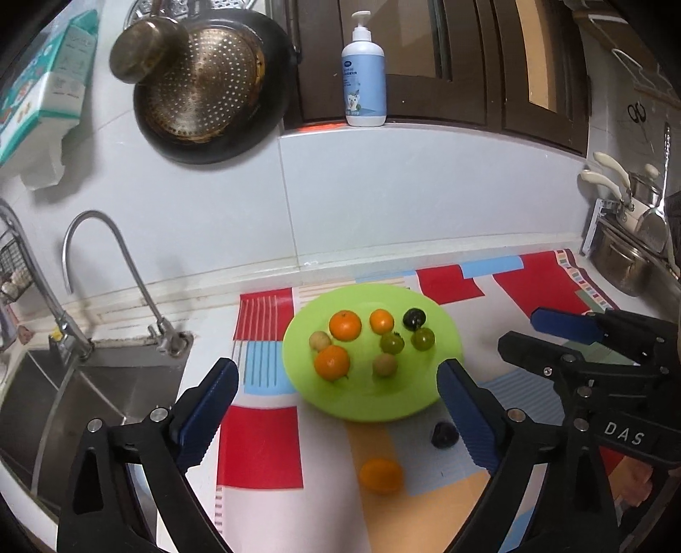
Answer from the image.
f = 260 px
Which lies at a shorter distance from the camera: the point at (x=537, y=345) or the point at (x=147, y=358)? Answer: the point at (x=537, y=345)
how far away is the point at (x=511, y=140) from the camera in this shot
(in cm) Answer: approx. 32.0 cm
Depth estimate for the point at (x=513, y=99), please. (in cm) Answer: approx. 31.7 cm
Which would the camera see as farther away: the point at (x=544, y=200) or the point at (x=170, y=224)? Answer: the point at (x=544, y=200)
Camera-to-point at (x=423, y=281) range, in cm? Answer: approx. 40.3 cm
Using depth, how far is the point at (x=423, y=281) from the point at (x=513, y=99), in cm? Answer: approx. 41.5 cm
